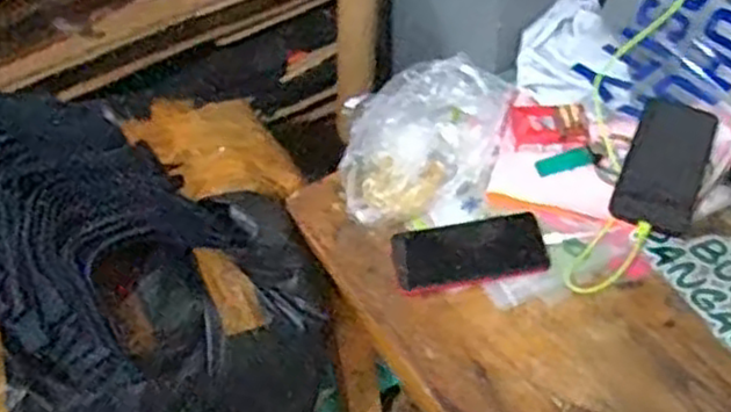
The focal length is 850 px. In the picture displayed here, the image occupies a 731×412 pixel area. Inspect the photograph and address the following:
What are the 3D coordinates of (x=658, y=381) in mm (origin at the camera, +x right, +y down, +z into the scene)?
(268, 160, 760)

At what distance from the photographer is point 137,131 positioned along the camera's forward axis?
948mm

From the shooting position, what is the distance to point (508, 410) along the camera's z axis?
75.1cm

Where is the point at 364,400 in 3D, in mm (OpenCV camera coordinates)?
(-1, 295, 1283)

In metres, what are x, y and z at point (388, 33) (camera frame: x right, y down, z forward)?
(0.033, -0.252, 1.246)

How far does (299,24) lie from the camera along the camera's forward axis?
1.406 m

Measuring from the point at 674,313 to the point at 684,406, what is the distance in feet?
0.339

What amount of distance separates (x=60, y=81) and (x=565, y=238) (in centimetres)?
74.2

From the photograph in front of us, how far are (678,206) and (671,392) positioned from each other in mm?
200

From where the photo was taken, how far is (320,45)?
1.434 meters

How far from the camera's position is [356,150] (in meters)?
0.894

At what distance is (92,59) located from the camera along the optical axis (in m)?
1.213

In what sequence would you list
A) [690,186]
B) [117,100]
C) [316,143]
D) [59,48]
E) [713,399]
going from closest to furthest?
1. [713,399]
2. [690,186]
3. [59,48]
4. [117,100]
5. [316,143]

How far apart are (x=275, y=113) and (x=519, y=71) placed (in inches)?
21.11

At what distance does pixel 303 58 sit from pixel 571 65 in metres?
0.552

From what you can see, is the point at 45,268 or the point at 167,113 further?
the point at 167,113

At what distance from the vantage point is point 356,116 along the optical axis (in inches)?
35.35

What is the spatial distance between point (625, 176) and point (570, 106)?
0.152 m

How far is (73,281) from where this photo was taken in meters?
0.798

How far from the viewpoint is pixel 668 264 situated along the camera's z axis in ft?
2.781

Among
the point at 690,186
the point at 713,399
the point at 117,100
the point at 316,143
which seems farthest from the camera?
the point at 316,143

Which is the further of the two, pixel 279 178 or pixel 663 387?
pixel 279 178

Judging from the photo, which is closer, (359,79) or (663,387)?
(663,387)
